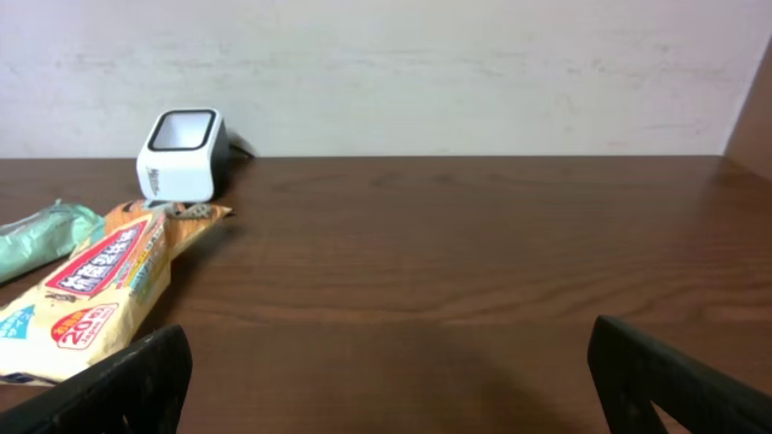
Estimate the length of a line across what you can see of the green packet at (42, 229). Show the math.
True size ≈ 4.8 cm
Edge pixels: (35, 214), (55, 258)
Size in the image = √((55 − 35)² + (258 − 214)²) = 48 px
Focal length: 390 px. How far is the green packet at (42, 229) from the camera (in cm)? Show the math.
Distance = focal length × true size ÷ size in the image = 390 × 4.8 ÷ 48 = 39.0 cm
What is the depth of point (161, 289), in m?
0.315
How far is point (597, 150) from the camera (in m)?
0.604
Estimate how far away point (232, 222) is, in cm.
44.6
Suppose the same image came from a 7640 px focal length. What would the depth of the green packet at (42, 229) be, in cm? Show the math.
Distance = focal length × true size ÷ size in the image = 7640 × 4.8 ÷ 48 = 764.0 cm
